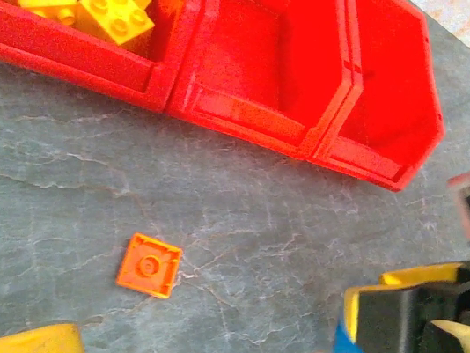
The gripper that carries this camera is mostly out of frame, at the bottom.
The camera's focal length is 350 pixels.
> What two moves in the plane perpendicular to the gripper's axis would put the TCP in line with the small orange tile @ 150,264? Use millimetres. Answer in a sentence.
Shift 62 mm to the left and 52 mm down.
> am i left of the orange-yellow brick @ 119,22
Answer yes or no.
no
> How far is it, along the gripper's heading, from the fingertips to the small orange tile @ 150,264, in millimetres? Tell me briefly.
Close to 110 mm.
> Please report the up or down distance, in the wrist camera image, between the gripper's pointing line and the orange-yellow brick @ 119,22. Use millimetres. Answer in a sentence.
The orange-yellow brick @ 119,22 is 85 mm up.
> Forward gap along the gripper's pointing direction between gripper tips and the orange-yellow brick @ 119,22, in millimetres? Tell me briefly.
164 mm.
